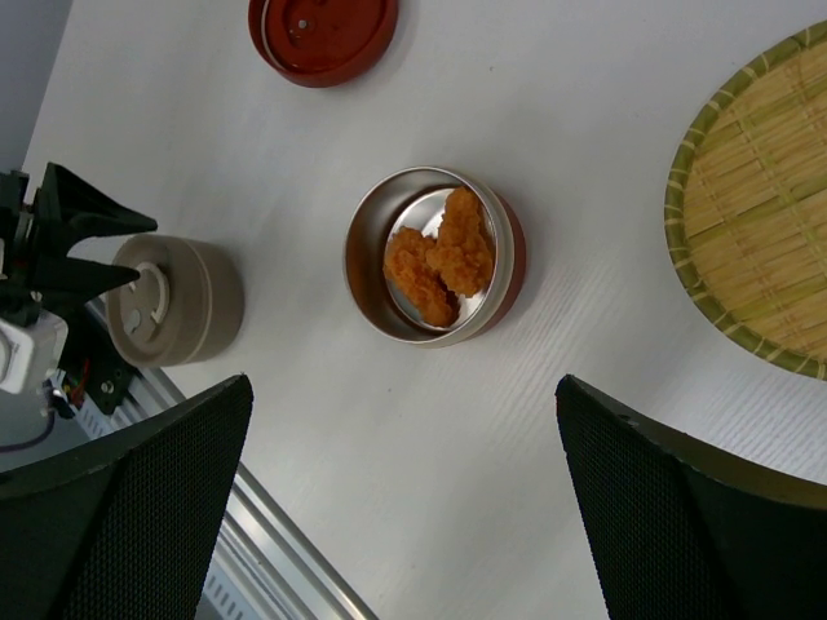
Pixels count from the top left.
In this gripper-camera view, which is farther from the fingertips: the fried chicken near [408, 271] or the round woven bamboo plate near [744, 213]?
round woven bamboo plate
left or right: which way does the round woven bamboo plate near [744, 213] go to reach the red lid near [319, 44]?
left
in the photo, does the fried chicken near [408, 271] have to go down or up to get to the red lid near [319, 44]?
up
